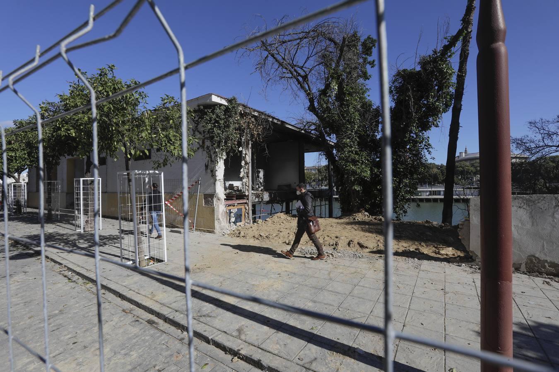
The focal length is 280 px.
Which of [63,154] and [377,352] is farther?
[63,154]

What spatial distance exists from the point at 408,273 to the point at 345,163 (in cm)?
716

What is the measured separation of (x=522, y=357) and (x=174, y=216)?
10628 mm

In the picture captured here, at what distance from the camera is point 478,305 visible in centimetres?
403

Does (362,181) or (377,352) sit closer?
(377,352)

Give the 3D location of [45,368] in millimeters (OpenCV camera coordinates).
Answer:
(-2588, 2025, 3115)

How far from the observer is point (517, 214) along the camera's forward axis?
16.4 ft

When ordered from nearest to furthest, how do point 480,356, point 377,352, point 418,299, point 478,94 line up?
point 480,356, point 478,94, point 377,352, point 418,299

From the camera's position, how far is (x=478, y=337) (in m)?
3.24

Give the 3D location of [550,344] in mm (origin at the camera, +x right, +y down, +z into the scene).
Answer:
(2963, 1741, 3082)

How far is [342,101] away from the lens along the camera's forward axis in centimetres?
1267

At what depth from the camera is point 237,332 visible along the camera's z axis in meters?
3.53

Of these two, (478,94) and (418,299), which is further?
(418,299)

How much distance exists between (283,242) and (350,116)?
22.1 feet

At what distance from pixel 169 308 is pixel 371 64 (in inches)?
534

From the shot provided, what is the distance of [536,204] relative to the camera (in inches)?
190

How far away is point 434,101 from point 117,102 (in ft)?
37.0

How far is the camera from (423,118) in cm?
1173

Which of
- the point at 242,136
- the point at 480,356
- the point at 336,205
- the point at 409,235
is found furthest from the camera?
the point at 336,205

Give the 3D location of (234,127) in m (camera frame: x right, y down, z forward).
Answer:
(-1.69, -2.20, 10.49)

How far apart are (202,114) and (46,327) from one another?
8986 millimetres

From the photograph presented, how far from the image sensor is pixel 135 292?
488 centimetres

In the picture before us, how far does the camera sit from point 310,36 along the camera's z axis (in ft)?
40.2
